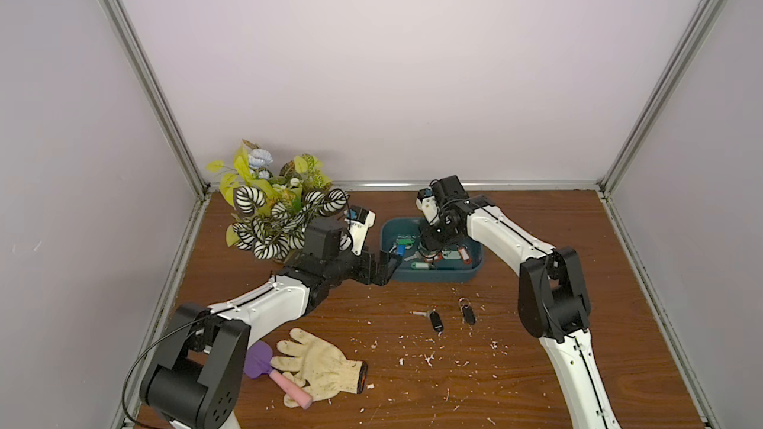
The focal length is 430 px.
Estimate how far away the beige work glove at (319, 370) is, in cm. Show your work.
Edges: (277, 348), (361, 391)
Actual span ≈ 20.5 cm
Span in pixels = √((361 − 277)² + (391 − 348)²) = 94 px
Distance from the camera = focal length × actual span / span in pixels = 430 × 20.5 / 94 = 93.8 cm
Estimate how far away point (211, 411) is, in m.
0.469
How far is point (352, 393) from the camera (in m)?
0.863
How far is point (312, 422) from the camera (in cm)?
84.0
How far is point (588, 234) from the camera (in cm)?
113.4
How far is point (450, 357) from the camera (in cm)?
91.4
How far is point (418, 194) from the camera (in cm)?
104.1
